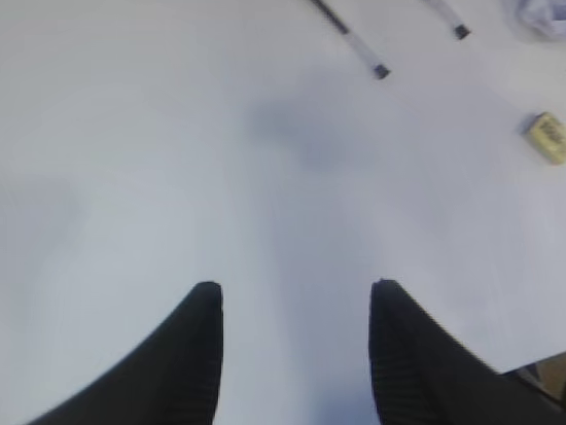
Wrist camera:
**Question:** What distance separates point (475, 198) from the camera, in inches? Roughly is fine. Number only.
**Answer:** 14

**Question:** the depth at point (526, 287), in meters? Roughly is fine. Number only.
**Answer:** 0.35

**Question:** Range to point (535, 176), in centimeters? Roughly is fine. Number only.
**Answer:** 36

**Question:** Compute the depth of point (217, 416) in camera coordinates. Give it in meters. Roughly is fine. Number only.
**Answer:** 0.31

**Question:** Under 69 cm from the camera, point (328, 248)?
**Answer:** Yep

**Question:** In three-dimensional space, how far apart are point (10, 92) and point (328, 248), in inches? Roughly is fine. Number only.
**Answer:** 9

